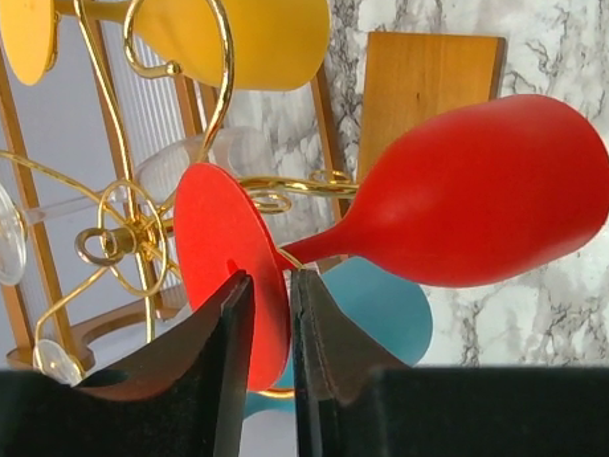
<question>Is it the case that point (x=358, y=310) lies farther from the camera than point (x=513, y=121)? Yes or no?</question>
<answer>Yes.</answer>
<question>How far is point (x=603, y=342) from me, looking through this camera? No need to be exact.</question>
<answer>428 millimeters.</answer>
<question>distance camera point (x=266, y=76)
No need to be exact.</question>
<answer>316 millimeters.</answer>
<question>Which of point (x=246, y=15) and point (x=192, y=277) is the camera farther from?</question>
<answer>Point (x=246, y=15).</answer>
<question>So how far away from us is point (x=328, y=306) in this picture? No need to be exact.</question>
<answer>112 millimeters.</answer>
